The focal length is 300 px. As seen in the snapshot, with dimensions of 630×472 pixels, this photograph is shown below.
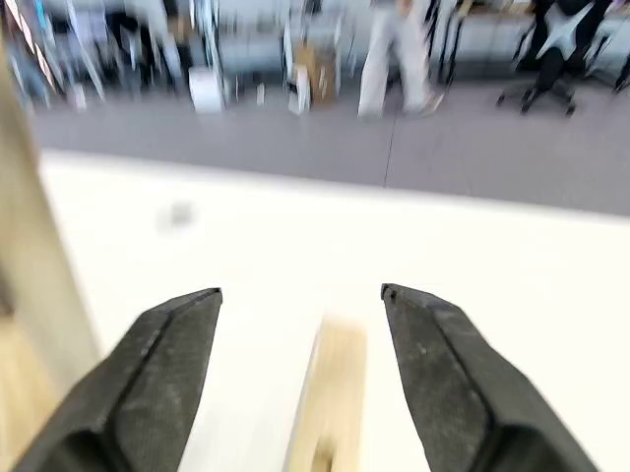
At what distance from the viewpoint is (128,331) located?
66 millimetres

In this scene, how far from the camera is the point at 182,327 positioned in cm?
7.3

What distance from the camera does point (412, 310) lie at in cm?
7.9

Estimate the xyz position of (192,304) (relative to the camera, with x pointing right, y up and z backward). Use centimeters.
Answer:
(-3.2, -1.2, -8.1)

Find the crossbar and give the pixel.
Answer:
(330, 394)

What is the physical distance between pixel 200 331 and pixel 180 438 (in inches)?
1.01

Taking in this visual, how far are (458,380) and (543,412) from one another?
15mm

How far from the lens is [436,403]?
0.214 feet

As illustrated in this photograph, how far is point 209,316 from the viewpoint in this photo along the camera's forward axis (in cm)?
9.1

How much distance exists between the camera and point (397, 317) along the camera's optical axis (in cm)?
9.0

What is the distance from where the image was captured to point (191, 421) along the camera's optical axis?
0.243ft

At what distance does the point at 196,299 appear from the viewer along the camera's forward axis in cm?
8.6

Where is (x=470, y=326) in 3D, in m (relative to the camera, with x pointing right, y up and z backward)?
(0.036, -0.015, -0.067)
